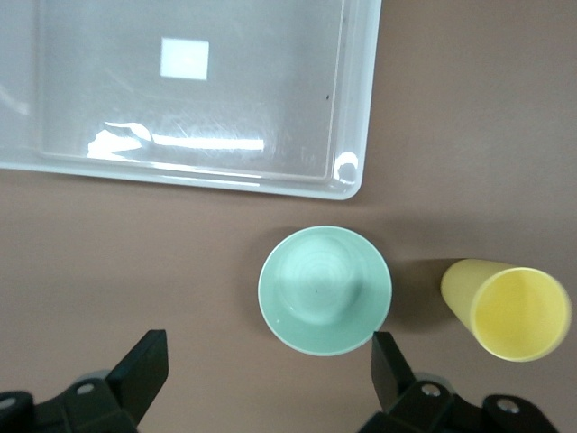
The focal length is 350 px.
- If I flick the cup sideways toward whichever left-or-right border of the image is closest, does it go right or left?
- Right
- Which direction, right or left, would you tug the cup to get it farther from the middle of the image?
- Right
